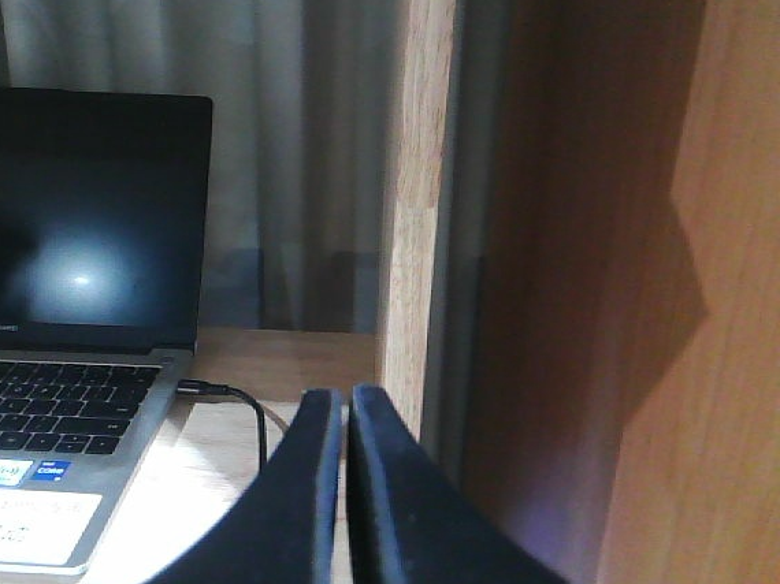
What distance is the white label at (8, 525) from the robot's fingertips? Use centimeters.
Measured at the fingertips, my distance to the white label at (8, 525) is 31.4 cm.

